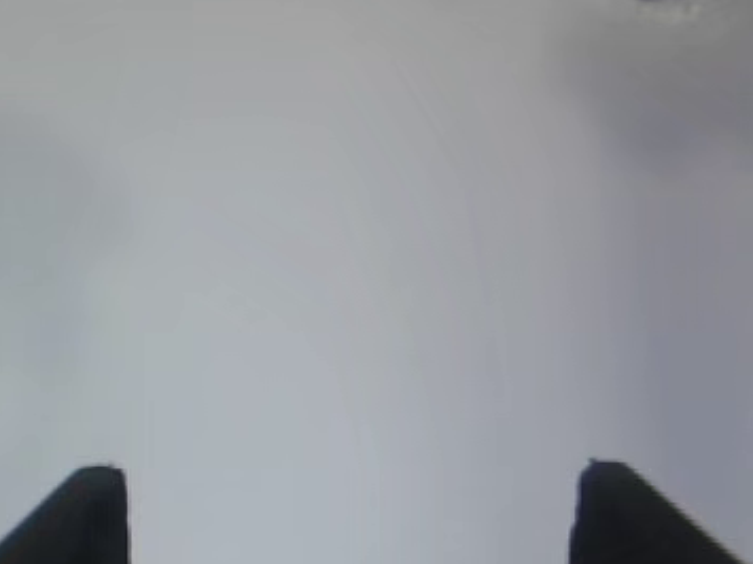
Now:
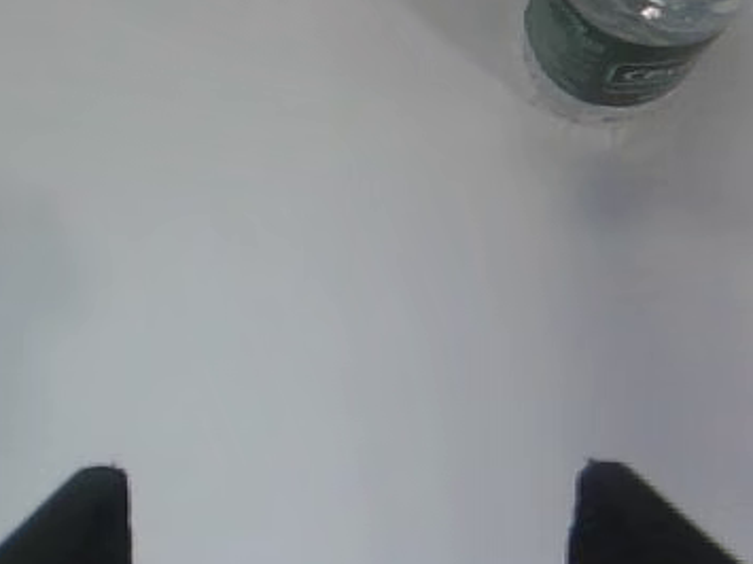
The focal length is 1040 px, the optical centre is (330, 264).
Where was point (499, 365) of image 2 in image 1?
[560, 253]
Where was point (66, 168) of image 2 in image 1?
[117, 52]
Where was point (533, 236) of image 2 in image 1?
[599, 119]
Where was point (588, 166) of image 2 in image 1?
[659, 44]
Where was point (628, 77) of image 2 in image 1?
out of view
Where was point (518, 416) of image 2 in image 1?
[579, 305]
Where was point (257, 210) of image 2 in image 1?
[312, 95]
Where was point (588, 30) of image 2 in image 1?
out of view
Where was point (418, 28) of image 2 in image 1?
out of view
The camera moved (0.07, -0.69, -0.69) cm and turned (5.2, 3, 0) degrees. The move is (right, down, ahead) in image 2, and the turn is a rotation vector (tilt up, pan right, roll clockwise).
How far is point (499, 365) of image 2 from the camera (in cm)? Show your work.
In image 1: (560, 253)
Lens distortion: small
With the camera's turn undone = (560, 253) rotated by (-5.2, -3, 0) degrees = (504, 347)
Parallax in y = 347 - 365 = -18 px
Pixels from centre = 347 - 264 = 83 px
Depth = (focal length × move down - pixels from centre × move ahead) / parallax = (1040 × (-0.69) - 83 × (-0.69)) / (-18) = (-717.6 - (-57.27)) / (-18) = -660.33 / (-18) = 36.7 cm
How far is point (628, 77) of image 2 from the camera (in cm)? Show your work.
In image 1: out of view, so can't triangulate
Depth by eye ≈ 33.7 cm
